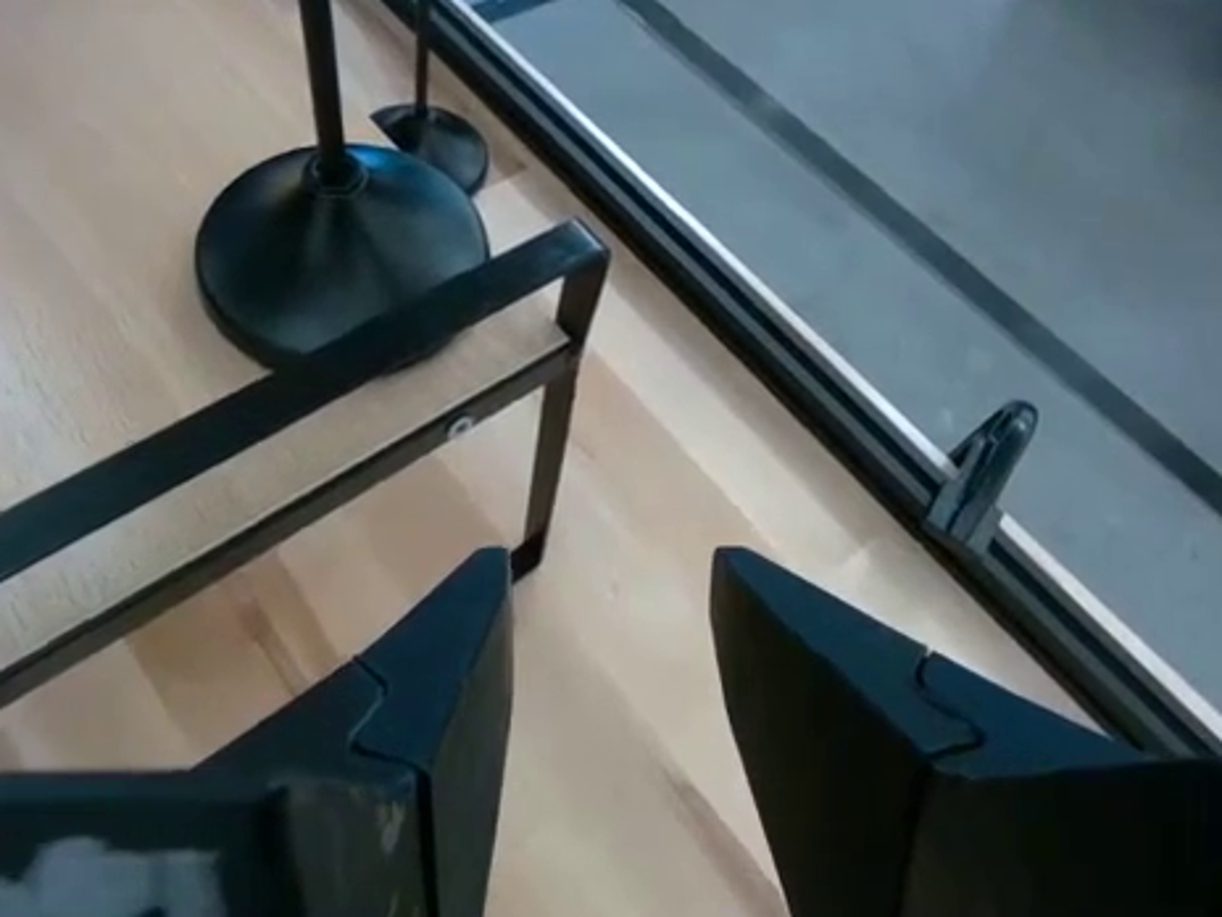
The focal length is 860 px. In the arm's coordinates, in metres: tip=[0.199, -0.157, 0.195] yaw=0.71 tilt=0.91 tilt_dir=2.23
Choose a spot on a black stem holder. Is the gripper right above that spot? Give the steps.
Black stem holder: at (338, 230)
Where the gripper would land: (537, 831)
Error right in the picture ≈ -0.056 m
Error up in the picture ≈ 0.099 m
Picture right, in the arm's axes = (cos(yaw), sin(yaw)) = (cos(0.71), sin(0.71)) = (0.758, 0.652)
Picture up, in the arm's axes = (-sin(yaw), cos(yaw)) = (-0.652, 0.758)
Move = error right × picture right + error up × picture up = -0.056 × (0.758, 0.652) + 0.099 × (-0.652, 0.758) = (-0.107, 0.039) m
Target = tip + move = (0.199, -0.157) + (-0.107, 0.039) = (0.092, -0.118) m
Length of the move = √((-0.107)² + 0.039²) = 0.114 m
Lined up (within 0.02 m)? 0.114 ≥ 0.02, so no
